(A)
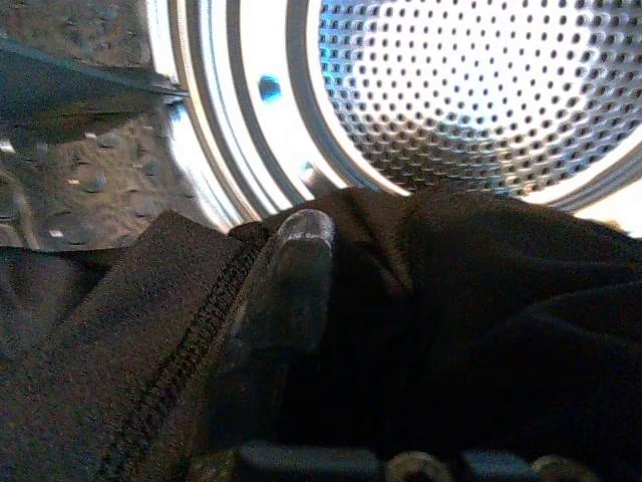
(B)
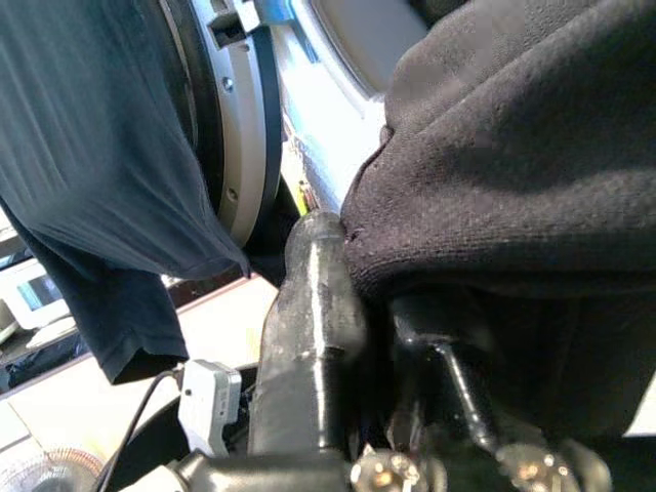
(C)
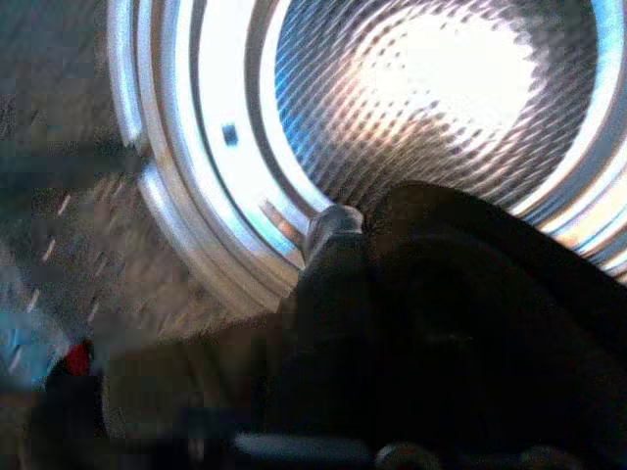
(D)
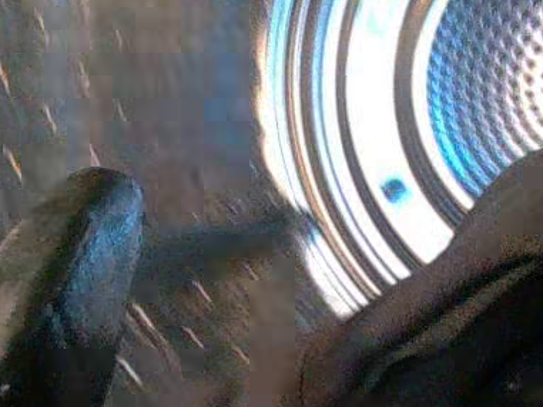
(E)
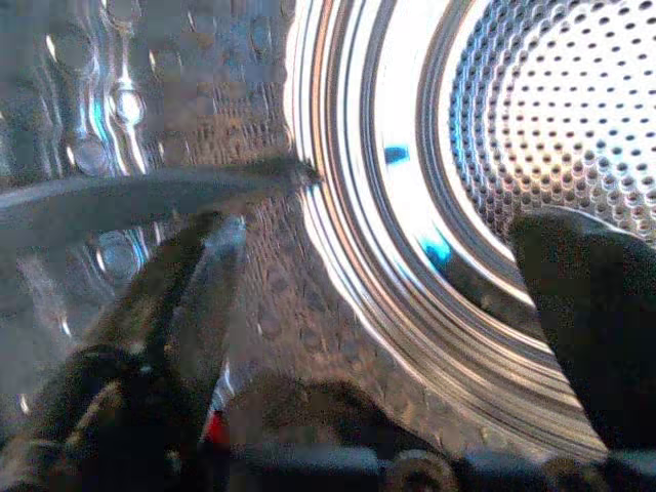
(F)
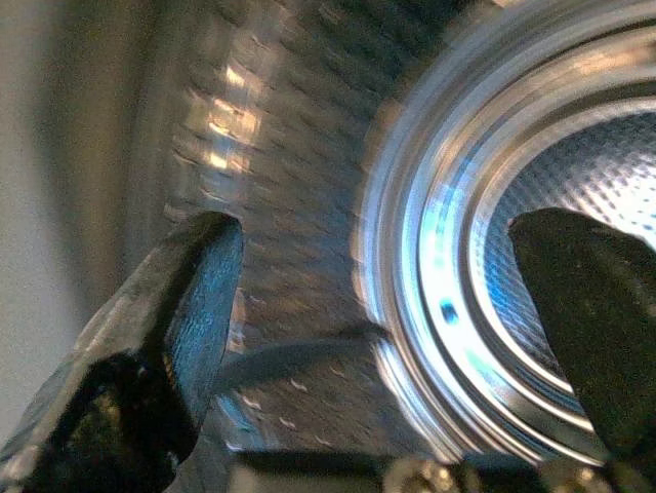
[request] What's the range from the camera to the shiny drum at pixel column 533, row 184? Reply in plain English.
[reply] About 19.5 in from the camera.
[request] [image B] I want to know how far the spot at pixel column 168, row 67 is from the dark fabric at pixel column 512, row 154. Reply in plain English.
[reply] Looks like 11.4 in.
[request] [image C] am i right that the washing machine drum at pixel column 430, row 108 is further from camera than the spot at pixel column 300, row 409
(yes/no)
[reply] yes
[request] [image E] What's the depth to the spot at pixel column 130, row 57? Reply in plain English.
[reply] I'd say 11.0 in.
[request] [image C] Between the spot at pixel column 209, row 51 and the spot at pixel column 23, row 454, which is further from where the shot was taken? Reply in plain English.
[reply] The spot at pixel column 209, row 51 is deeper.
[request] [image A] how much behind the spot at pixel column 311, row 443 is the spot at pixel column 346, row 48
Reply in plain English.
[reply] By about 13.0 in.
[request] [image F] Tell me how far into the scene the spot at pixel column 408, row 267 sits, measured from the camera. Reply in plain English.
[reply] About 21.5 in from the camera.
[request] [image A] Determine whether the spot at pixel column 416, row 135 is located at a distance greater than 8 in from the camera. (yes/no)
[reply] yes
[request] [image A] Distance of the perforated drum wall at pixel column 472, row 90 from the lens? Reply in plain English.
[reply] Looks like 15.3 in.
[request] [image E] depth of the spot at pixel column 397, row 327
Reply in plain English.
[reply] About 17.2 in.
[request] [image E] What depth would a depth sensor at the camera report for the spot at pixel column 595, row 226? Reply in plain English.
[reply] Roughly 3.1 in from the viewpoint.
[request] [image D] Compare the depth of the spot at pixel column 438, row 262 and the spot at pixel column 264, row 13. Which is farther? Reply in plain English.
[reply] It's the spot at pixel column 264, row 13.
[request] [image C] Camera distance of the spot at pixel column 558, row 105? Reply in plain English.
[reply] Around 13.9 in.
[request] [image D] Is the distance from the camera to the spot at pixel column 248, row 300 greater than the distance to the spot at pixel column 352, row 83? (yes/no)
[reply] no
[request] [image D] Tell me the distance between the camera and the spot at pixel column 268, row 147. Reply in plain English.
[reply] Roughly 22.9 in.
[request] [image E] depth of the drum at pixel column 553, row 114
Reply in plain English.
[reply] Roughly 15.4 in from the viewpoint.
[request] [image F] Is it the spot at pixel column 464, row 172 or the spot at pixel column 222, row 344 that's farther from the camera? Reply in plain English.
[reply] the spot at pixel column 464, row 172
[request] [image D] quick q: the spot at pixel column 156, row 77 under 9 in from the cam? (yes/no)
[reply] no
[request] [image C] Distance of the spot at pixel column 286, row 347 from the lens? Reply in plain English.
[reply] That's 2.9 in.
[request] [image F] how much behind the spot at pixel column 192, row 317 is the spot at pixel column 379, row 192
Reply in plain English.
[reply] The spot at pixel column 379, row 192 is farther by 18.3 in.
